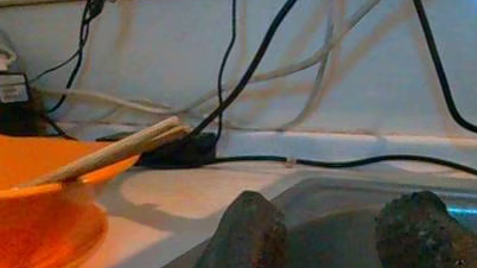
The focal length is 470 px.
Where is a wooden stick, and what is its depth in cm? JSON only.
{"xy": [165, 131], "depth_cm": 23.7}
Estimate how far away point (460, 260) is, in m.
0.07
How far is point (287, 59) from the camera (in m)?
0.51
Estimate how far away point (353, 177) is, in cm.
47.7
